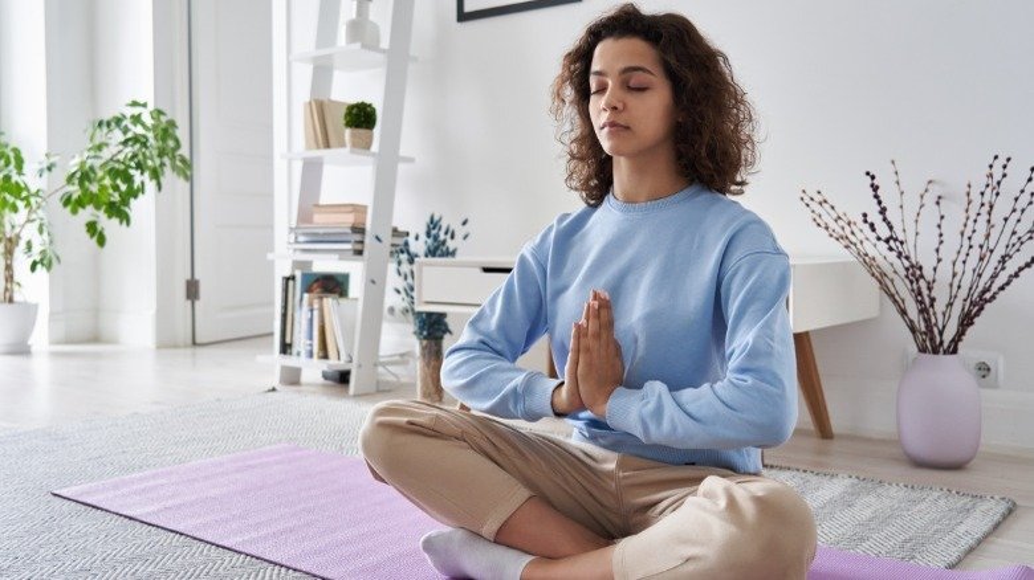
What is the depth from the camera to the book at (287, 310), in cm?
350.4
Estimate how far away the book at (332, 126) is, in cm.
338.3
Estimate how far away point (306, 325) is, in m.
3.41
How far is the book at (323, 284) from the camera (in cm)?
348.6
